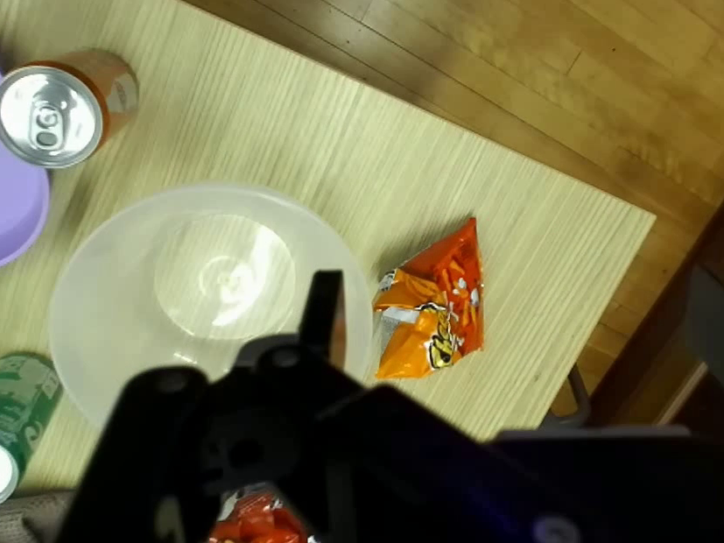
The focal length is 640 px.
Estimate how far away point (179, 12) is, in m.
0.426
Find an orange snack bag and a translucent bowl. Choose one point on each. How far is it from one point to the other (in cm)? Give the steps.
Orange snack bag: at (428, 299), depth ≈ 46.8 cm
Translucent bowl: at (183, 283), depth ≈ 48.5 cm
Gap in the image plane ≈ 18.5 cm
Depth gap = 48.5 - 46.8 = 1.7 cm
Total distance = sqrt(gap in the image plane^2 + depth gap^2) = sqrt(18.5^2 + 1.7^2) = 18.6 cm
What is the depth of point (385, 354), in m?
0.479
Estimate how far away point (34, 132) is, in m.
0.335
